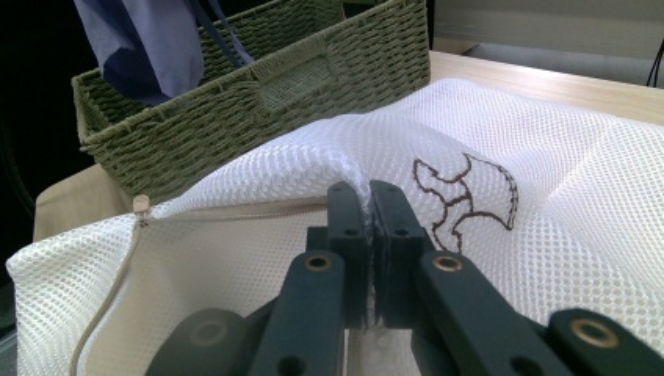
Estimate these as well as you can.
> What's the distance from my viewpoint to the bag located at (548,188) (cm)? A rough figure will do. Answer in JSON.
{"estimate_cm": 26}
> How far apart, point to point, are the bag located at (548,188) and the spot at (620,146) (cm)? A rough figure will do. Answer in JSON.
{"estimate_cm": 8}
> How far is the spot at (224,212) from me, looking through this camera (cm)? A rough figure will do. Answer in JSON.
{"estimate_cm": 17}
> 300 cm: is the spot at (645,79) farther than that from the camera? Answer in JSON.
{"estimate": false}
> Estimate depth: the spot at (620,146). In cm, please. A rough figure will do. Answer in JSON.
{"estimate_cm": 28}
